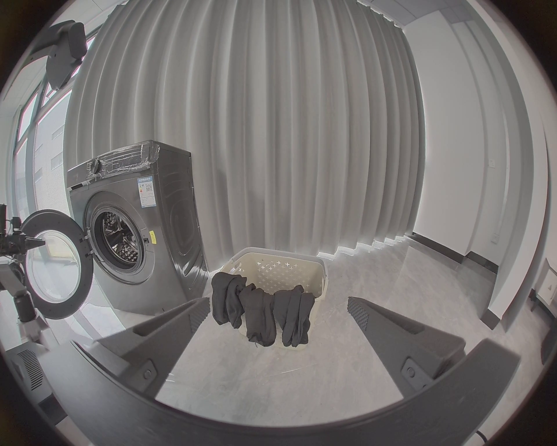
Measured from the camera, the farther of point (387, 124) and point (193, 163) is point (387, 124).
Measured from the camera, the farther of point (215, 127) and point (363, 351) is point (215, 127).
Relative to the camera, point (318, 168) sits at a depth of thirty-nine inches.
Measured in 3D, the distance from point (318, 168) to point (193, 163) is thirty-two inches.
